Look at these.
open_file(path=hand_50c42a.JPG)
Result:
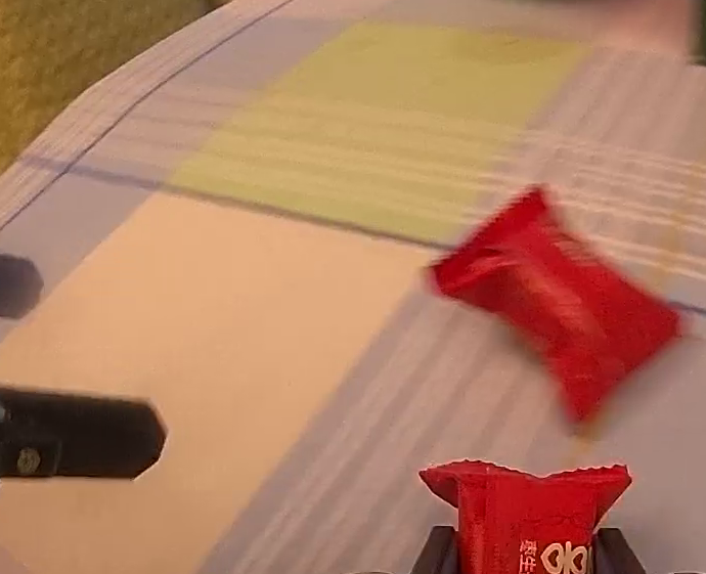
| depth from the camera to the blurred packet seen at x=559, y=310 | 200 millimetres. |
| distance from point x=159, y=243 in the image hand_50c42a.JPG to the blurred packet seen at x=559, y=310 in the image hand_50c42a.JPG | 174 millimetres. |
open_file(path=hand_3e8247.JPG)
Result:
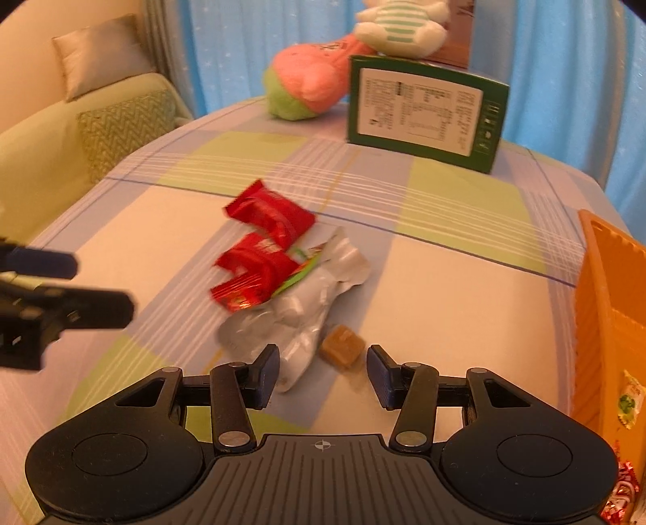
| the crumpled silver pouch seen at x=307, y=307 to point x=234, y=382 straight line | 91 millimetres. |
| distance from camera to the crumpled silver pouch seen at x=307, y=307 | 171 millimetres. |
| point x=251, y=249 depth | 196 millimetres. |
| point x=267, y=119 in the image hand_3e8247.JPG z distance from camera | 467 millimetres. |
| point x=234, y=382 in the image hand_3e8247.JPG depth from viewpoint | 83 millimetres. |
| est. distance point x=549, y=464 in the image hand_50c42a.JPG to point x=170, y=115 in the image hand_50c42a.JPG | 288 millimetres. |
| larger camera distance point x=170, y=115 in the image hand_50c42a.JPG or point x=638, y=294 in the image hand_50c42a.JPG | Point x=170, y=115 in the image hand_50c42a.JPG. |
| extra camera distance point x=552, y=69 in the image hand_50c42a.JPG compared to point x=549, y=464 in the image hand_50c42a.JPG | 162 millimetres. |
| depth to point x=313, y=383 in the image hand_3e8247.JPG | 162 millimetres. |
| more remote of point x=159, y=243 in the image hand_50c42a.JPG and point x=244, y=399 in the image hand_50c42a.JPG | Point x=159, y=243 in the image hand_50c42a.JPG. |
